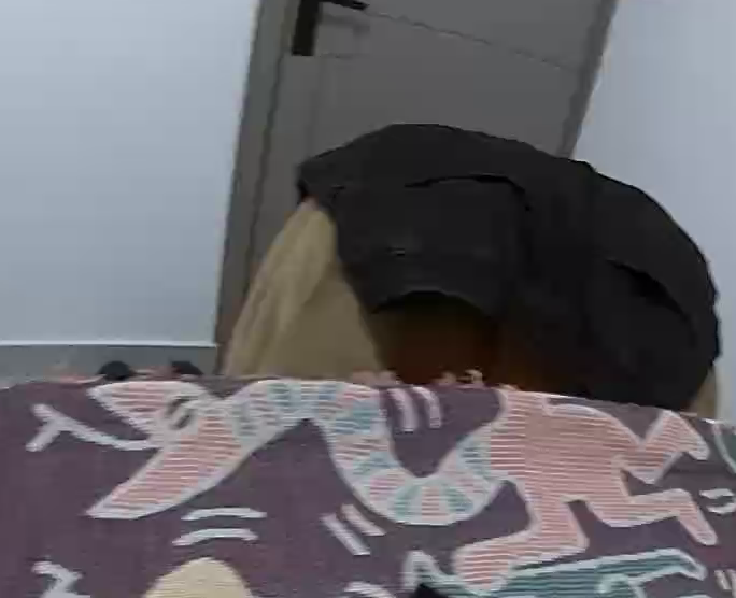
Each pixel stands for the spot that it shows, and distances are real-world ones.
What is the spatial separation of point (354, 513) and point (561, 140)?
163.0 centimetres

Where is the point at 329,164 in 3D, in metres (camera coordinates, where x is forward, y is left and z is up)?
(0.670, 0.036, 0.140)

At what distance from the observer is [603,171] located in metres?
1.661

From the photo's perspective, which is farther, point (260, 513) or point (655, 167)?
point (655, 167)

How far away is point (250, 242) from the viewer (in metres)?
1.664

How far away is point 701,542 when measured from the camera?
0.413 metres

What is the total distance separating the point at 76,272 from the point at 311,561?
57.38 inches

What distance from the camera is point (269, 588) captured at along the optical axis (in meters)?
0.298

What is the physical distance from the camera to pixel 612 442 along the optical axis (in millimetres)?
461

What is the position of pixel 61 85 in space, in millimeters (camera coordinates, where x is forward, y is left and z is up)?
(1365, 668, 535)

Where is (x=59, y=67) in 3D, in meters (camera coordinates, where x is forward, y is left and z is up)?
(1.346, 0.667, 0.576)

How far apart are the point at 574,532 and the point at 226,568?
0.222 metres

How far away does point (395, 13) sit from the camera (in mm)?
1508

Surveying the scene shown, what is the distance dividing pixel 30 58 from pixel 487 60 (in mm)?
1082

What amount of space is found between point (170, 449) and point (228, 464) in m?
0.036

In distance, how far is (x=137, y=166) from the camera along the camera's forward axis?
4.960ft

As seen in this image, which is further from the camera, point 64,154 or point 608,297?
point 64,154

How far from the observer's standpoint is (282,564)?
31.6 centimetres

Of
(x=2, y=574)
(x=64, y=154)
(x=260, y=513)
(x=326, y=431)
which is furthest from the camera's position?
(x=64, y=154)

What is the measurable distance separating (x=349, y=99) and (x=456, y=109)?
28.0 cm

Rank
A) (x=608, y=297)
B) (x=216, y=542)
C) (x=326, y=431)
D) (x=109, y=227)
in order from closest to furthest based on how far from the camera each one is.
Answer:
(x=216, y=542)
(x=326, y=431)
(x=608, y=297)
(x=109, y=227)

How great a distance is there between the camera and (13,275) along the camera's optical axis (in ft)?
4.996

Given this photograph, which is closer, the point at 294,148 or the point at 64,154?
the point at 64,154
